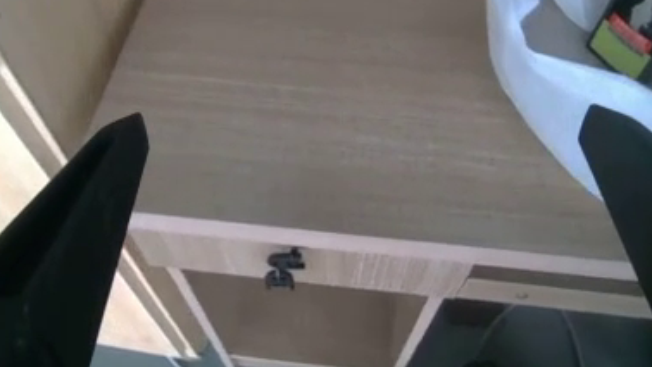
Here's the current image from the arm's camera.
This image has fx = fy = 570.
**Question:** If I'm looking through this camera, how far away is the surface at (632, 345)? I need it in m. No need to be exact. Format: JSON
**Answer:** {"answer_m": 1.06}

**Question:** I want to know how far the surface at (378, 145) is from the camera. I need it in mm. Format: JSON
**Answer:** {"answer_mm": 435}

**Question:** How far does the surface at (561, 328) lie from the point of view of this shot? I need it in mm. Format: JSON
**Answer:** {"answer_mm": 1075}

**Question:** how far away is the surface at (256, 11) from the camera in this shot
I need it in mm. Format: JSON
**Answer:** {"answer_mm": 506}

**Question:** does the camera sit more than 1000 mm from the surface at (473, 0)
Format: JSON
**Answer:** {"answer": false}

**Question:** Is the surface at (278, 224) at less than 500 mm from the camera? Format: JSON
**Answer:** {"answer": true}

